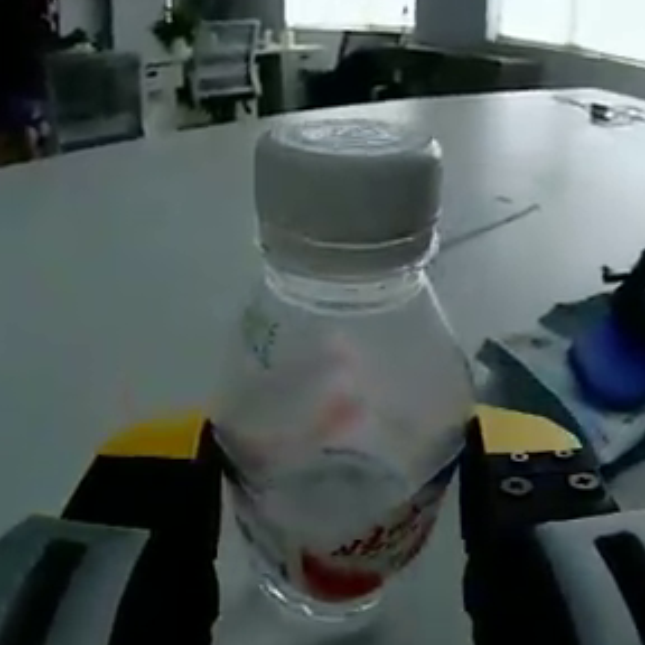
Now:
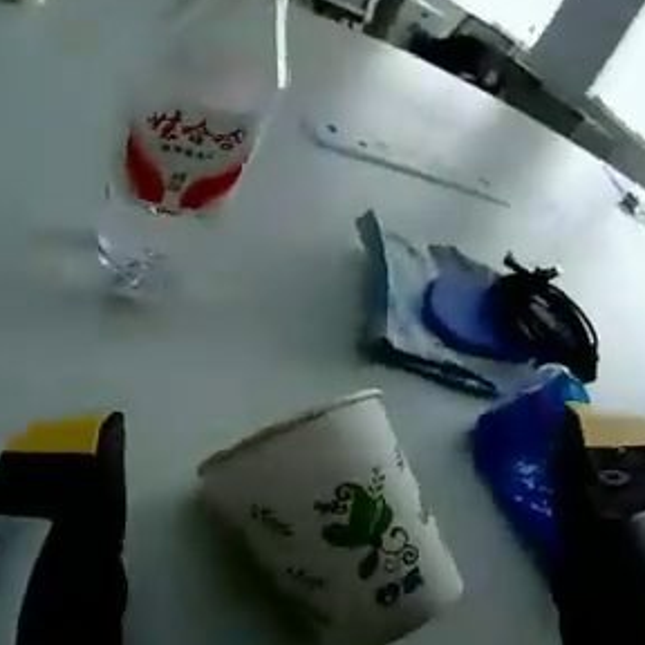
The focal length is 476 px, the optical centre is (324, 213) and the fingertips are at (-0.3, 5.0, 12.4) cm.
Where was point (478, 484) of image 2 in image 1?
out of view
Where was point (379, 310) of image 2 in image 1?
[577, 438]
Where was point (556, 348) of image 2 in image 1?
out of view
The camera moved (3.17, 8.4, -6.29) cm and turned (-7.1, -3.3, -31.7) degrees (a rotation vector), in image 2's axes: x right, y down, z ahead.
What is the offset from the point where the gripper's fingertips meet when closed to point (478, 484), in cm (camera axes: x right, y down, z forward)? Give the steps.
In image 1: out of view, so can't triangulate
Estimated depth: about 21.4 cm
Right of the camera: about 8.2 cm
Down from the camera: about 14.5 cm
From the fingertips = (right, down, depth) - fingertips = (8.2, 14.5, 21.4) - (-0.3, 5.0, 12.4) = (8.5, 9.5, 9.0) cm
Between the fingers? no
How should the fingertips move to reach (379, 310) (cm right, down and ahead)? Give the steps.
In image 1: (577, 438)
Lens distortion: too large to triangulate
Estimated depth: about 27.1 cm
Right of the camera = (x - centre x) * depth / focal length = (379 - 324) * 27.1 / 476 = 3.1 cm
Down from the camera = (y - centre y) * depth / focal length = (310 - 213) * 27.1 / 476 = 5.5 cm
From the fingertips = (right, down, depth) - fingertips = (3.1, 5.5, 27.1) - (-0.3, 5.0, 12.4) = (3.4, 0.5, 14.7) cm
Between the fingers? no
